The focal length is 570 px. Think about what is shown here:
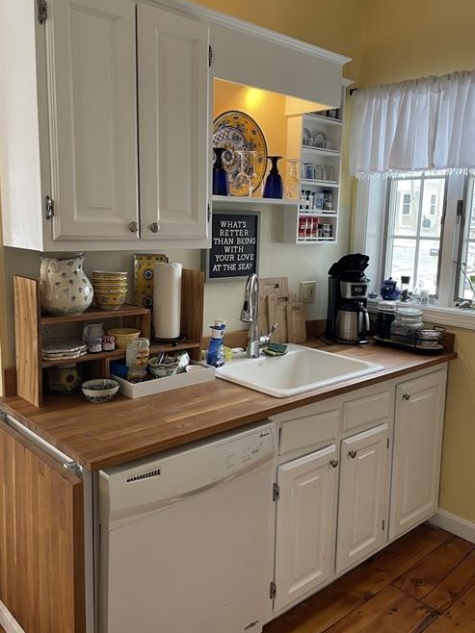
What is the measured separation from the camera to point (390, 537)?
256 centimetres

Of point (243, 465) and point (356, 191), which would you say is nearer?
point (243, 465)

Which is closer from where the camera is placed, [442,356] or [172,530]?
[172,530]

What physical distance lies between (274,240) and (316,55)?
844 mm

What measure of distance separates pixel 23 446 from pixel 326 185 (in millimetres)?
1862

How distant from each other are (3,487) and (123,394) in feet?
1.60

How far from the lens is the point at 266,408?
6.20 ft

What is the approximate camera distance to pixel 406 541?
279 cm

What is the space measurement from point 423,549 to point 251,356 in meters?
1.26

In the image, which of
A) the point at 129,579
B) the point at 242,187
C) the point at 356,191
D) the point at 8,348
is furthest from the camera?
the point at 356,191

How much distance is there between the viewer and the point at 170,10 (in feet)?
6.32

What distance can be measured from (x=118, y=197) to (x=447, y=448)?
6.72 ft

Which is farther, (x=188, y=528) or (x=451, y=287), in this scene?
(x=451, y=287)

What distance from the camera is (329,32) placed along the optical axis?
2841mm

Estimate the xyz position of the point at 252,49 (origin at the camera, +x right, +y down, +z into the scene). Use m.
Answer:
(0.06, -1.05, 2.22)

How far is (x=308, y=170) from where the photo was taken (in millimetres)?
2798

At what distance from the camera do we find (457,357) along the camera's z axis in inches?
109

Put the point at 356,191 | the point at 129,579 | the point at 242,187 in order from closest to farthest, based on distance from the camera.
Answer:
the point at 129,579, the point at 242,187, the point at 356,191

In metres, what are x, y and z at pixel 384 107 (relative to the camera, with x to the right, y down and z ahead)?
(0.74, -1.06, 2.84)

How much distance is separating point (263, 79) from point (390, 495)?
1.86 m

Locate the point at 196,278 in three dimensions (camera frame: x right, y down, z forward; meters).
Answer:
(-0.16, -0.15, 2.22)

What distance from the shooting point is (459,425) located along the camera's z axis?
280 cm

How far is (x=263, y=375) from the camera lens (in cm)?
252
